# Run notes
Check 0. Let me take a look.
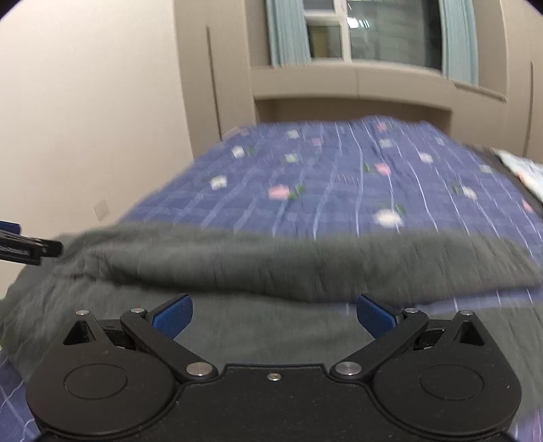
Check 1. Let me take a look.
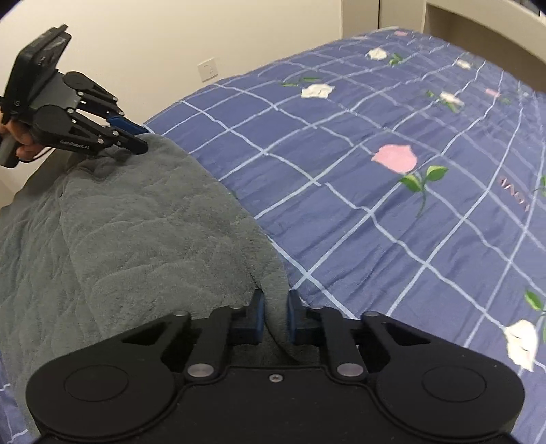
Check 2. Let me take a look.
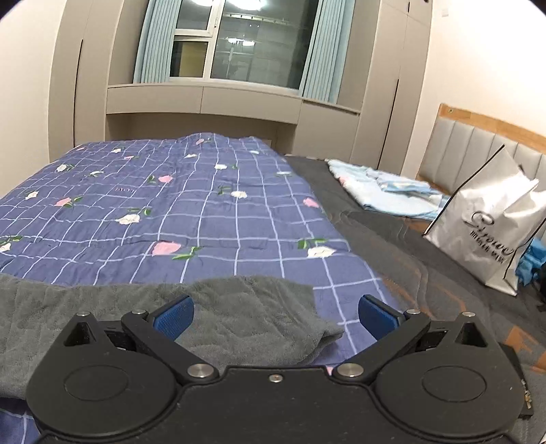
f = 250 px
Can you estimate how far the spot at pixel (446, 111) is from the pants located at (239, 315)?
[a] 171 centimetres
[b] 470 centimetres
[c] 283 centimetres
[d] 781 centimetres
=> a
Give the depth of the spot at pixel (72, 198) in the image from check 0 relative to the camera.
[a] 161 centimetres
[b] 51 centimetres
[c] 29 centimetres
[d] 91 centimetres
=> d
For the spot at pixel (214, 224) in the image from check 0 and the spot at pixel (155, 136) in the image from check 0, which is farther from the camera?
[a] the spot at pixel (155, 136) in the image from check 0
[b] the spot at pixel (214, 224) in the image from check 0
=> a
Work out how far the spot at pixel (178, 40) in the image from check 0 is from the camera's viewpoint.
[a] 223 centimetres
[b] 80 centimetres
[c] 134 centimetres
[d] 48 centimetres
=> c
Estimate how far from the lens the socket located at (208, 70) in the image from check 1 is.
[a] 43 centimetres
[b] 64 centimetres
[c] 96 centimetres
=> c
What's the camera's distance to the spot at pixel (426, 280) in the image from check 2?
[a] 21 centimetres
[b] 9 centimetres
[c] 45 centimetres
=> c
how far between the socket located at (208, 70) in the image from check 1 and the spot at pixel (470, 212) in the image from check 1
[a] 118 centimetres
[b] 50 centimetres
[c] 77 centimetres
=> a
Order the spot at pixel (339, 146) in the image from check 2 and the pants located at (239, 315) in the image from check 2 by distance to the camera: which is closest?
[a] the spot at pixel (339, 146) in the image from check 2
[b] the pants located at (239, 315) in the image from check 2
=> b
